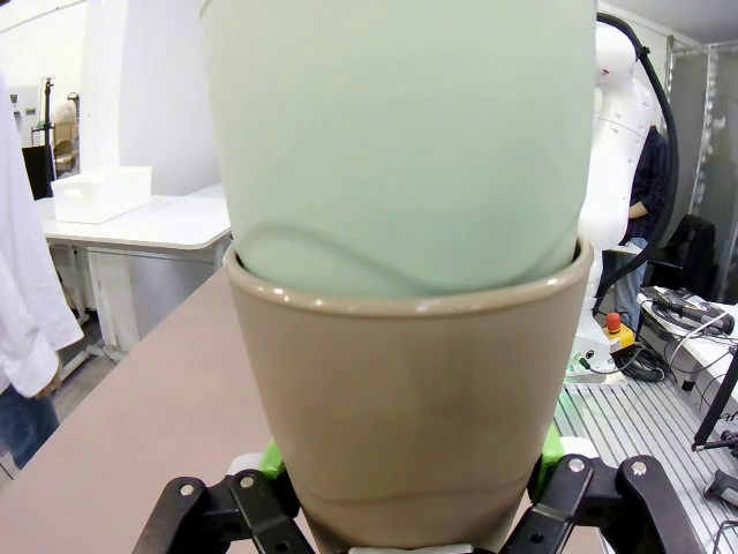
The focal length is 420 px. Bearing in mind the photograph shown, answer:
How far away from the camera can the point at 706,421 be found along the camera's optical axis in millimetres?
466

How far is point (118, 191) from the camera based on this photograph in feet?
4.148

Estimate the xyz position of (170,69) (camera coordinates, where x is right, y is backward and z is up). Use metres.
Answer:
(-1.050, -1.828, 1.129)

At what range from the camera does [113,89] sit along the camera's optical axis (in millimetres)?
1444

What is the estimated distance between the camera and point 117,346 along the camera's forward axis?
2033 mm

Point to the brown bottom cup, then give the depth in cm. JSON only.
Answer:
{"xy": [404, 416], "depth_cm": 7.0}

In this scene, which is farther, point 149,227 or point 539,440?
point 149,227

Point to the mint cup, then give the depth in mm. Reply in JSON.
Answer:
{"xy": [398, 128], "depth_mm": 55}

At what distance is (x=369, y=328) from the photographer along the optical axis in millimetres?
63

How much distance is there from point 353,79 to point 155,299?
242.5 centimetres

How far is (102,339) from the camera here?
6.802ft

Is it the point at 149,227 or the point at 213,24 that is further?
the point at 149,227

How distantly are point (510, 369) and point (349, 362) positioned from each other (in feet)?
0.090

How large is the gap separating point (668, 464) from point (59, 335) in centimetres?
104.9

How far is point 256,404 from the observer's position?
49.0 cm

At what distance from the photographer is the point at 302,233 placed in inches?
2.57

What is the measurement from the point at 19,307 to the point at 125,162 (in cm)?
150.5

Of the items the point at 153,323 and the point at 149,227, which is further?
the point at 153,323

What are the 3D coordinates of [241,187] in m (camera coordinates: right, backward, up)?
(-0.022, -0.067, 0.016)
